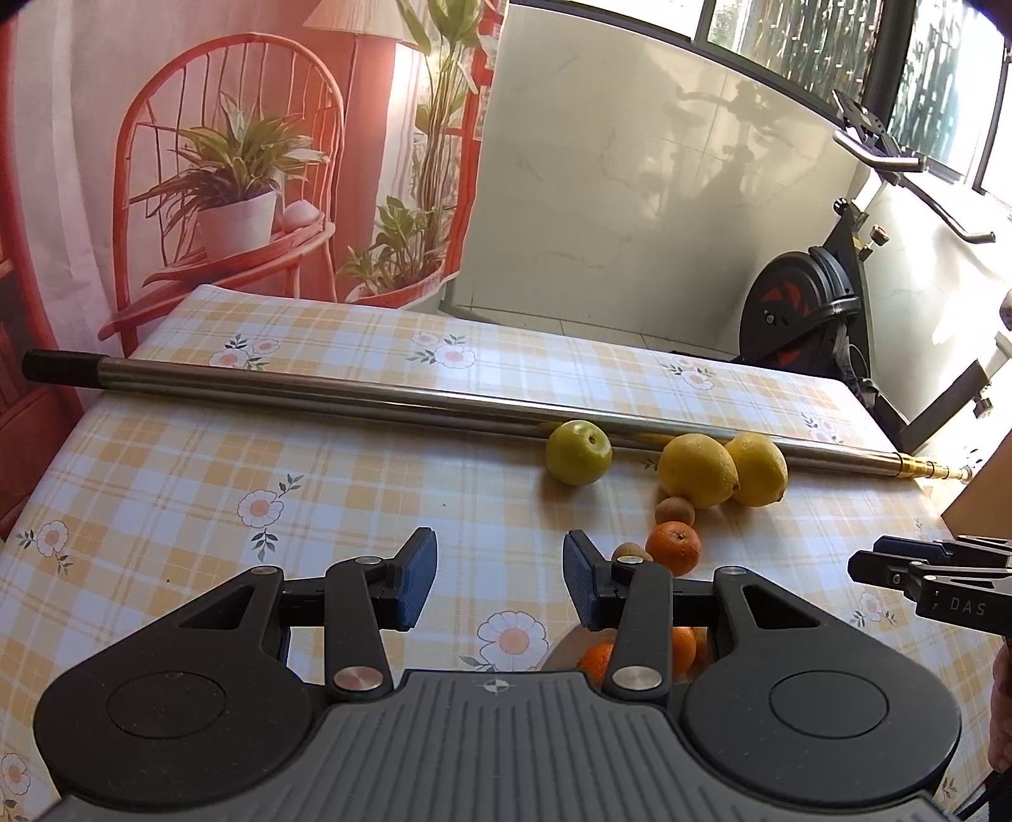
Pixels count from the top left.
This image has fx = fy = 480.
**Question:** How wide must the gripper open to fit around the green apple seen at (x=577, y=449)? I need it in centimetres. No need to be exact. Leave out the unit.
**Answer:** 5

**Question:** The exercise bike seen at (x=806, y=320) — depth? I need it in centimetres. No need to be exact. Leave out the unit.
**Answer:** 106

